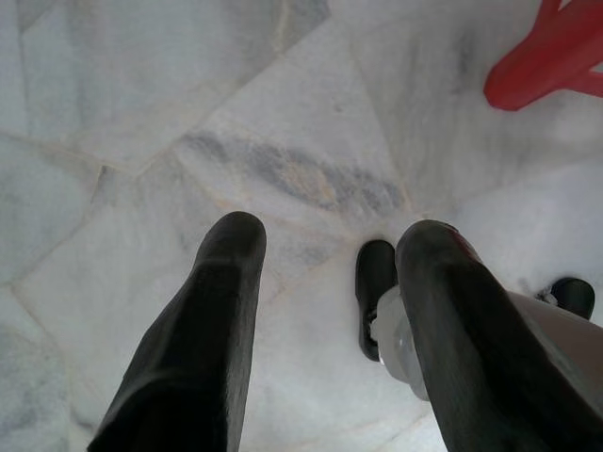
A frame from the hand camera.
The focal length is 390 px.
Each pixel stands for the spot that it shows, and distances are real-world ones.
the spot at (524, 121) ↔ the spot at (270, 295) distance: 513 mm
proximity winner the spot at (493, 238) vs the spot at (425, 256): the spot at (425, 256)
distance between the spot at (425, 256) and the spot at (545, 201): 653 mm
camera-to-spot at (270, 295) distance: 654 mm
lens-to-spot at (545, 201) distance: 622 mm
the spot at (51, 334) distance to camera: 693 mm
